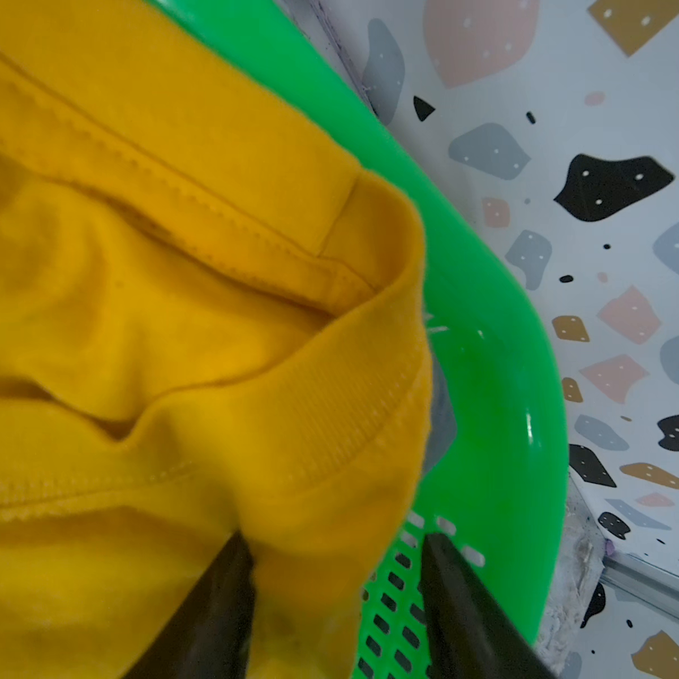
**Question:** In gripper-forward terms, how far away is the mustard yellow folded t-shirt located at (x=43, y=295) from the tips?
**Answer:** 6 mm.

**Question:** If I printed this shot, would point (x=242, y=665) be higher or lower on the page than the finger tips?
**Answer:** In the shot, point (x=242, y=665) appears lower than the finger tips.

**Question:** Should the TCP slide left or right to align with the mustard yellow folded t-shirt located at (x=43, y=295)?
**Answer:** I'm going with left.

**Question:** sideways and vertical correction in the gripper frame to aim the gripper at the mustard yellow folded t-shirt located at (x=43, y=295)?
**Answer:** It's 59 mm to the left and 62 mm up in the gripper's frame.

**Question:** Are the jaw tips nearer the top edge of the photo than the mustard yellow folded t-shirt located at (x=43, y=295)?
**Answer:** No.

